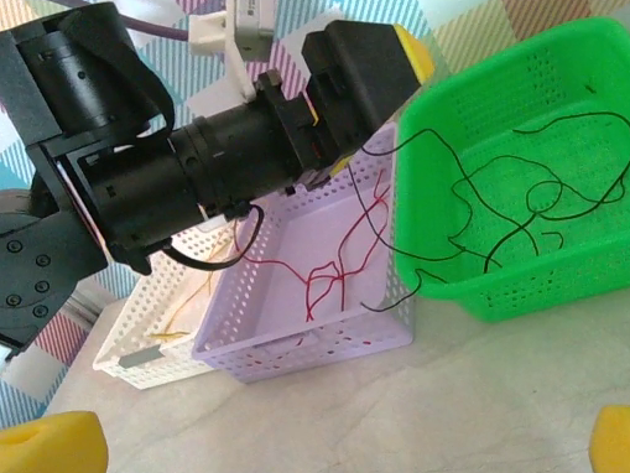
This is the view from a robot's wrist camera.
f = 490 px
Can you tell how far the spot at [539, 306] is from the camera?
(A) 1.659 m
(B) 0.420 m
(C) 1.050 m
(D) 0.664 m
(B)
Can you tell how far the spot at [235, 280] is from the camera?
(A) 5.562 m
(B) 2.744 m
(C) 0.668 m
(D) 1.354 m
(C)
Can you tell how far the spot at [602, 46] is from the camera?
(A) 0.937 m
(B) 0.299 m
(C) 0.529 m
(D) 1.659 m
(C)
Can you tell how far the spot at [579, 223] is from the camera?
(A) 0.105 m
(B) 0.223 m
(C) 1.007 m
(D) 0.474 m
(D)
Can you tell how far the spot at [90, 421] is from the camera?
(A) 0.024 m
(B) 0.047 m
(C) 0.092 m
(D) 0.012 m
(C)
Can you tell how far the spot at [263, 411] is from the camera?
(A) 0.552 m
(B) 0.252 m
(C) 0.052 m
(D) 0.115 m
(A)
